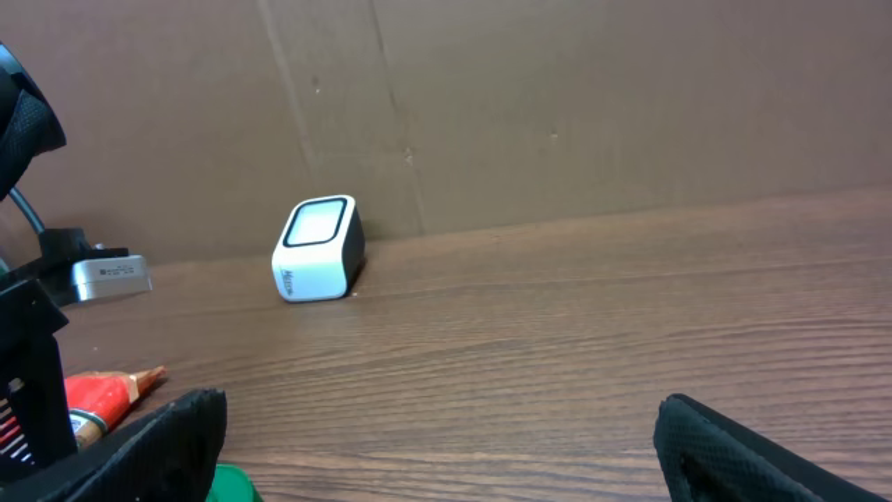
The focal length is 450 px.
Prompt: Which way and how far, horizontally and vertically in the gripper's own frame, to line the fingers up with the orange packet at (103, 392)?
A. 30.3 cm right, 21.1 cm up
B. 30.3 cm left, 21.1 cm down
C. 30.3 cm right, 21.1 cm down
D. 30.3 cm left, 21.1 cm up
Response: B

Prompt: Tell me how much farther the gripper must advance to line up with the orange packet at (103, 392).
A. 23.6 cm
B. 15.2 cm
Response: A

